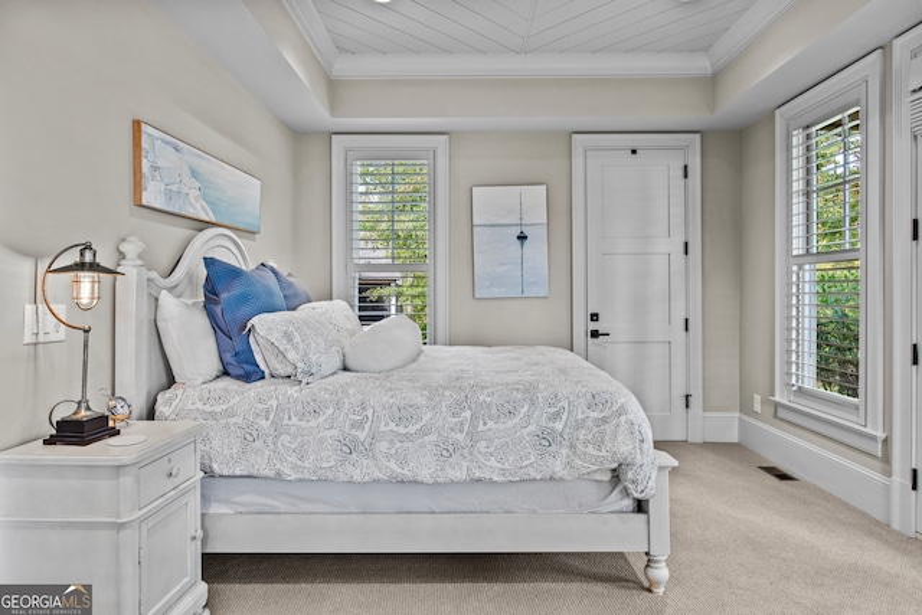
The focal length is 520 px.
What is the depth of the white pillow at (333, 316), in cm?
306.2
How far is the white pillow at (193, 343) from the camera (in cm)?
216.2
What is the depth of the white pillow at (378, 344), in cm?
251.8
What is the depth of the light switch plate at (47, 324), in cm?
168.9
